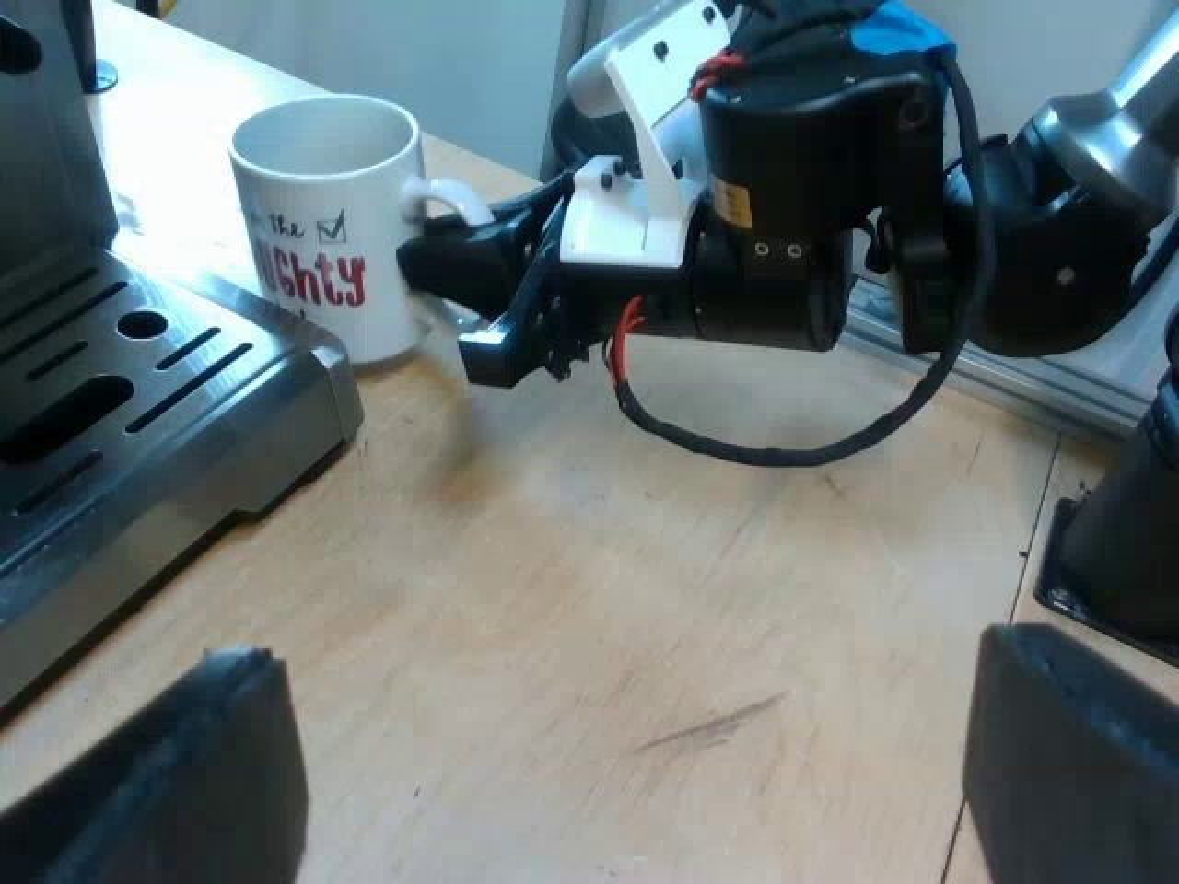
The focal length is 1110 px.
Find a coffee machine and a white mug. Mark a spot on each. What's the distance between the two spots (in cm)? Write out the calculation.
Coffee machine: at (170, 404), depth ≈ 41.8 cm
White mug: at (350, 216), depth ≈ 45.5 cm
Difference across the image ≈ 9.8 cm
Depth difference = 45.5 − 41.8 = 3.7 cm
Distance = √(difference across the image² + depth difference²) = √(9.8² + 3.7²) = 10.5 cm
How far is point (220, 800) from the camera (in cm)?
9.8
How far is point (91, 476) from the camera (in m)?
0.38
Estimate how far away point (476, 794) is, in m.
0.39
